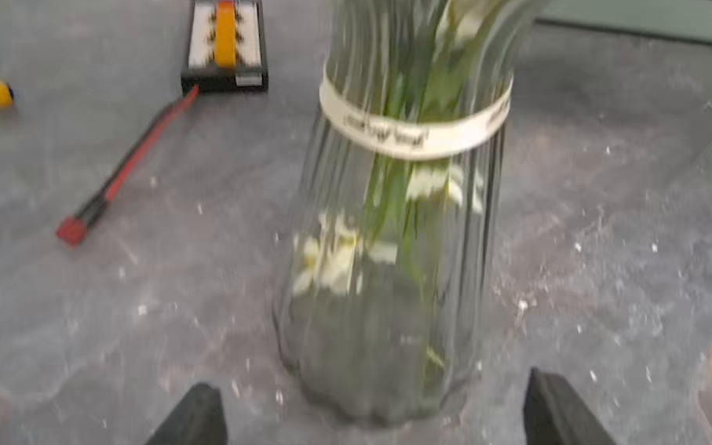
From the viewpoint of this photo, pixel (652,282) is 342 mm away.
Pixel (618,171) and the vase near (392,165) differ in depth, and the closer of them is the vase near (392,165).
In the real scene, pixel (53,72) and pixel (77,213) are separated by 168 mm, point to point.
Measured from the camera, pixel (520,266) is 341 mm away.
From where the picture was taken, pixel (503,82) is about 162 mm away.
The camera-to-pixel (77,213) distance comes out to 326 mm.
